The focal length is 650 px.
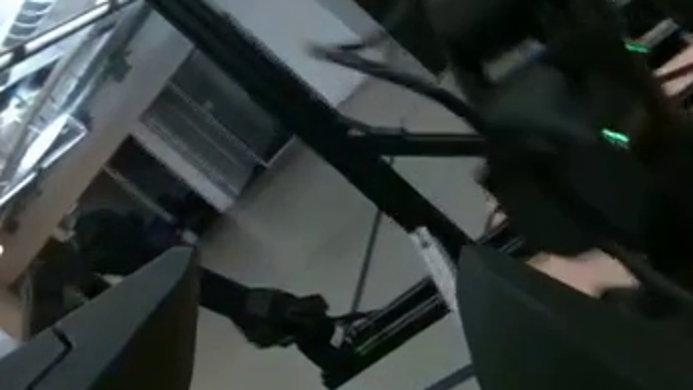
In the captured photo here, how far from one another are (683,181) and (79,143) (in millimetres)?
5121

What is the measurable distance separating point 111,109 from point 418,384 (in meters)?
3.521

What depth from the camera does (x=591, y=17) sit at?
0.300 meters

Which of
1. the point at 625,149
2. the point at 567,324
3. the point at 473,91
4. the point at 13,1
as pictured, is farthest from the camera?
the point at 13,1

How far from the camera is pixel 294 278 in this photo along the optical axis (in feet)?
14.070

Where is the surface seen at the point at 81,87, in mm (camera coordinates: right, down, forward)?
(-2081, -841, 4838)

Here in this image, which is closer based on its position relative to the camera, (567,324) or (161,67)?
(567,324)

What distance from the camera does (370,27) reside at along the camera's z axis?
493.1cm

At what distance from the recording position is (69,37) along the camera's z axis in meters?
4.508

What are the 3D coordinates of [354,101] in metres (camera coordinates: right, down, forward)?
(0.047, -0.757, 5.265)

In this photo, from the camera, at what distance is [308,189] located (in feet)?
16.665

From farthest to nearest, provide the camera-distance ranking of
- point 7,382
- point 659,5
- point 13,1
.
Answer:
point 13,1, point 659,5, point 7,382

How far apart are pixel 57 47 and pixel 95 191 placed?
1.173 m

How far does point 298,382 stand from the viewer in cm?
325.9

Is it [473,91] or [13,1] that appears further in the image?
[13,1]

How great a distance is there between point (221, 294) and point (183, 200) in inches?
171.81

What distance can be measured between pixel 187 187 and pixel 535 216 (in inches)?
193.95

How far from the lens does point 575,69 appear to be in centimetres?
30.5

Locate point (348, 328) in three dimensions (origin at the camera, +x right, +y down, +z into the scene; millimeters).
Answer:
(-1, 179, 891)

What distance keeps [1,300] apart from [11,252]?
1.252ft

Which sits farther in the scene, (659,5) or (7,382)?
(659,5)

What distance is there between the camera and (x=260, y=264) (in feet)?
16.397

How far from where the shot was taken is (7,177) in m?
4.758
